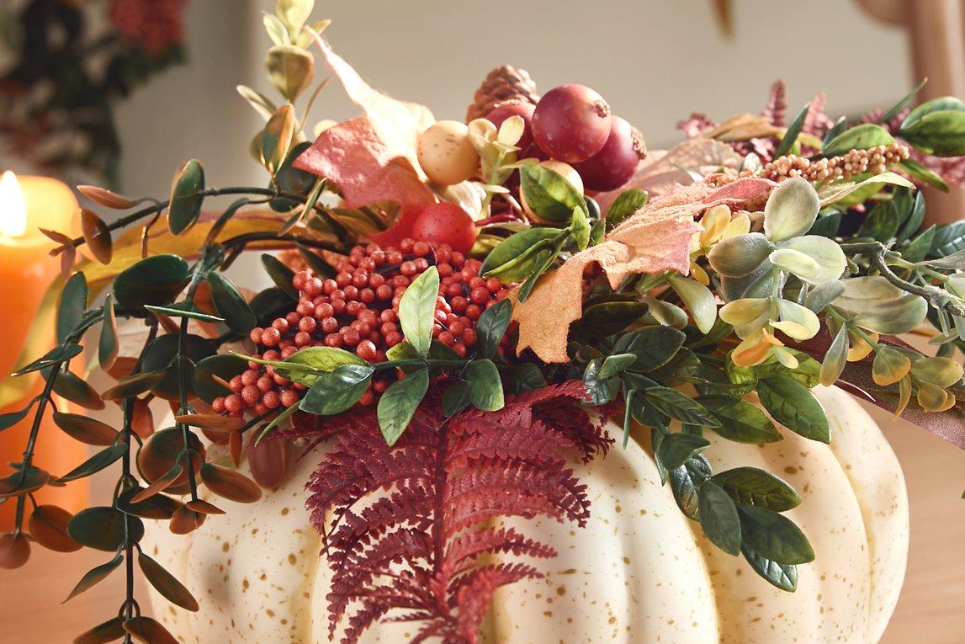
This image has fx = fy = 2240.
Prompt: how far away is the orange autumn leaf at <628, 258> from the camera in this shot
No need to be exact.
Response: About 681 mm

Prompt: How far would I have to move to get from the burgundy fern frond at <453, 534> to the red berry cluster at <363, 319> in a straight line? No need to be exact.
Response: About 92 mm

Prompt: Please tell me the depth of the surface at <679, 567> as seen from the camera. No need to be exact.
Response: About 736 mm

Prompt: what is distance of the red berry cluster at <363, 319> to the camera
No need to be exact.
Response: About 706 mm

